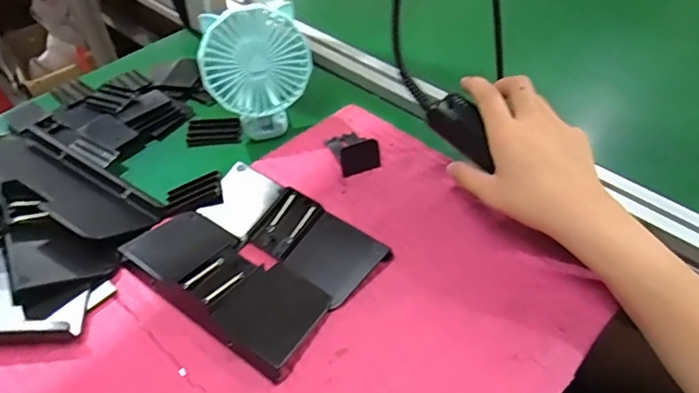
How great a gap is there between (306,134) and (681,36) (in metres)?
0.87

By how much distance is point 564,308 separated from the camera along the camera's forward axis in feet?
1.29

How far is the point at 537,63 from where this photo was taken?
1.33 m

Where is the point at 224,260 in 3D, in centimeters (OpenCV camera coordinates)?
(-9.8, 5.0, 40.6)

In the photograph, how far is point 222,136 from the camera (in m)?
0.54

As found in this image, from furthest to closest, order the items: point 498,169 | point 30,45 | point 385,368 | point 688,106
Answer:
point 30,45 > point 688,106 > point 498,169 > point 385,368

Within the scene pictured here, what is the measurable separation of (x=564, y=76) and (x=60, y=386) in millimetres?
1277

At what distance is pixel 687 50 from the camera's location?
1.02 m

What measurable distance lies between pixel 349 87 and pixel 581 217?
331 millimetres

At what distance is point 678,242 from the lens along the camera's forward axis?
0.45 metres

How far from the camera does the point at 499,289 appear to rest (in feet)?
1.32

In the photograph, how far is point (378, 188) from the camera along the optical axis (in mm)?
475

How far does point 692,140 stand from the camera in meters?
1.19

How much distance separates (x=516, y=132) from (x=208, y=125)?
0.32m

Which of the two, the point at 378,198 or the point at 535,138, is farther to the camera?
the point at 378,198

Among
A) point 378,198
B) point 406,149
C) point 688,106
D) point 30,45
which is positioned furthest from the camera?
point 30,45

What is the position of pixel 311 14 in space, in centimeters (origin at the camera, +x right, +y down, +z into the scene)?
(-14.8, -70.9, 203.1)

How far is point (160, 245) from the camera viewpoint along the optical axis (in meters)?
0.41

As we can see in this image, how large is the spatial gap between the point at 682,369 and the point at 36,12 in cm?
190.8

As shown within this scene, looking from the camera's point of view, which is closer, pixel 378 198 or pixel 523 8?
pixel 378 198

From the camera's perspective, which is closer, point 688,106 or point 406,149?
point 406,149

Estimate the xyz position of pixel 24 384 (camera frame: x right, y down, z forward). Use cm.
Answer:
(-22.2, 12.8, 35.6)

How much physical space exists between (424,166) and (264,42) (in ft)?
0.62
